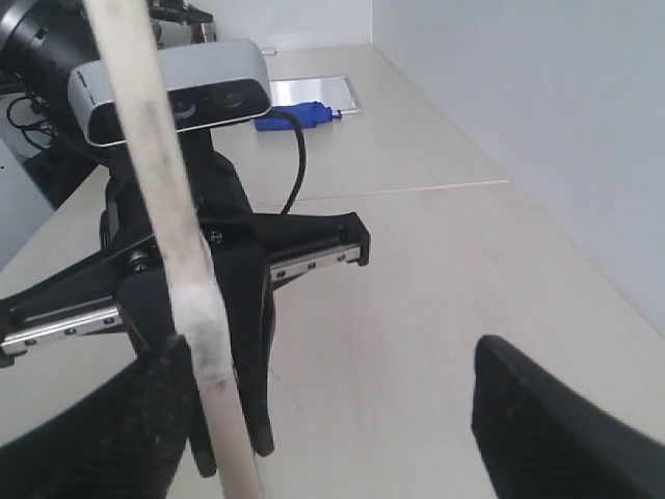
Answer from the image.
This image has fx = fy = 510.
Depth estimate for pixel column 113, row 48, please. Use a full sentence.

Seen from the camera, pixel column 113, row 48 lies at a depth of 9.8cm.

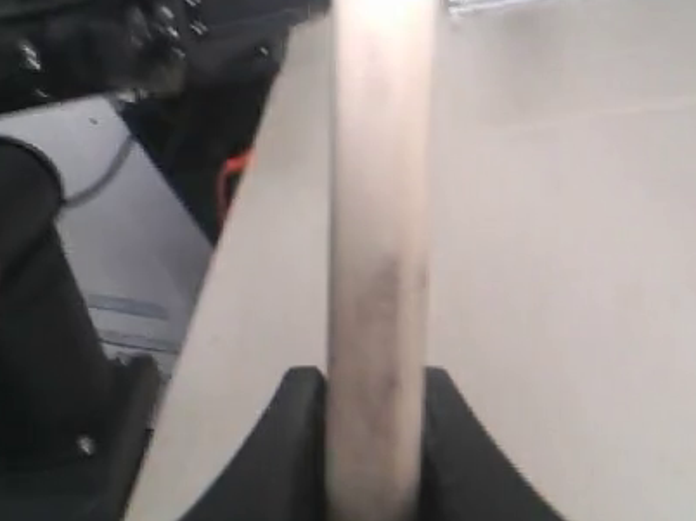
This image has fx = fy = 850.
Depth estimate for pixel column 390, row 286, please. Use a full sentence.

Seen from the camera, pixel column 390, row 286 lies at a depth of 8.2cm.

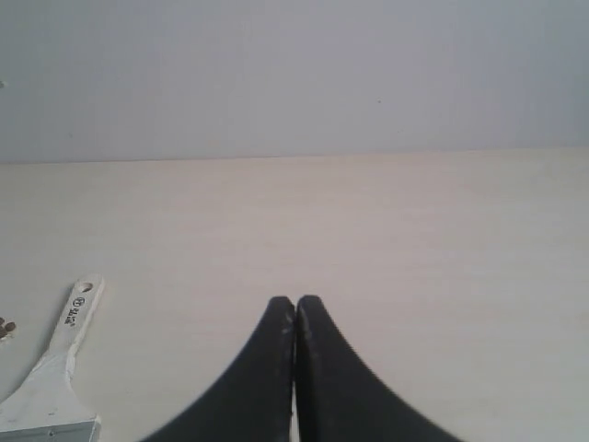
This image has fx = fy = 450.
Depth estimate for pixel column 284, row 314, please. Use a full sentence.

Seen from the camera, pixel column 284, row 314 lies at a depth of 10.4cm.

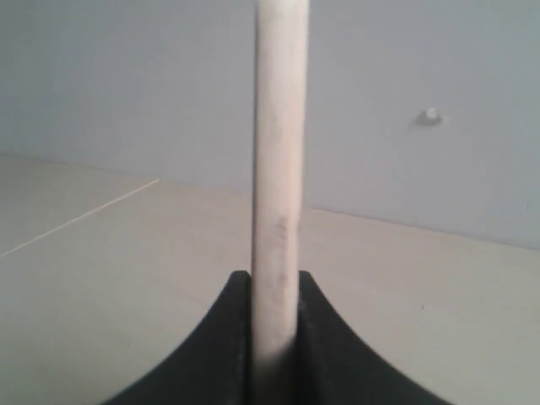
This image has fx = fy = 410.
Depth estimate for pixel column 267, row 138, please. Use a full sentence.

Seen from the camera, pixel column 267, row 138 lies at a depth of 7.8cm.

